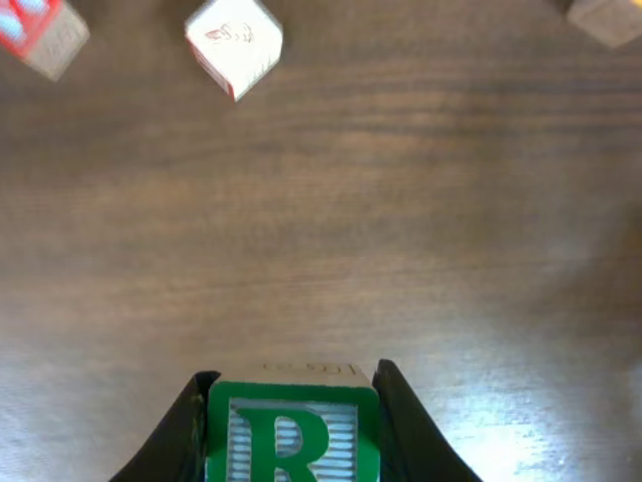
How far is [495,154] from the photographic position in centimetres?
23.2

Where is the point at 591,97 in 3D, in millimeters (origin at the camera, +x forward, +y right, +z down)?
(238, 141, -75)

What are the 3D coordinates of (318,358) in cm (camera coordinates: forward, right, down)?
(22.5, -0.2, 6.1)

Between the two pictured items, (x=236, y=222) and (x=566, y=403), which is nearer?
(x=236, y=222)

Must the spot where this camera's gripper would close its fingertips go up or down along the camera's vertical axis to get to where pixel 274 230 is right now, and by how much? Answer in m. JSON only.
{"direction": "up", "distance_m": 0.039}

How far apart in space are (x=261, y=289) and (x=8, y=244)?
4.97 inches

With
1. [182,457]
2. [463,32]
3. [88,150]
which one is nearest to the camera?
[182,457]

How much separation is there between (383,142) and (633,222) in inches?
5.65

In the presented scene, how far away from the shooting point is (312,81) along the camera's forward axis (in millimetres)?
217

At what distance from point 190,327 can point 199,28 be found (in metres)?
0.139

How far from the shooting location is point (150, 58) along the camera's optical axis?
0.205 meters

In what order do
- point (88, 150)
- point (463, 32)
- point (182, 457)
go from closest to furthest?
point (182, 457), point (88, 150), point (463, 32)

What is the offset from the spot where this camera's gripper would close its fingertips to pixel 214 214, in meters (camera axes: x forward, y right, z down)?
(0.119, -0.044, -0.047)

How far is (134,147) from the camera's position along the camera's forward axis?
20.6 cm

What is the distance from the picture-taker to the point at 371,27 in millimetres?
220

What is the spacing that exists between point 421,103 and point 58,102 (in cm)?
18.0

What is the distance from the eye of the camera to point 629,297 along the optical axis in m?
0.248

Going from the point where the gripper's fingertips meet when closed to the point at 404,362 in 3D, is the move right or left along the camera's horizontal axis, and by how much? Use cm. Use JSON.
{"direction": "right", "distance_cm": 5.2}

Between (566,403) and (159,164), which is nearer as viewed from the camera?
(159,164)

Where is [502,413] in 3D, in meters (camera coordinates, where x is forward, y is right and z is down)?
(0.241, 0.097, 0.093)

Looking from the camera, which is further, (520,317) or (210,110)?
(520,317)

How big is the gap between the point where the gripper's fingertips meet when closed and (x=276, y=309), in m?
0.127

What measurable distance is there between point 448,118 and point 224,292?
0.145 m

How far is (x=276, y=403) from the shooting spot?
74mm

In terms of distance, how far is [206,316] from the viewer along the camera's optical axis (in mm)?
216

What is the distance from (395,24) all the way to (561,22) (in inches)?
3.46

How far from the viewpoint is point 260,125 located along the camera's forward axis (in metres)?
0.214
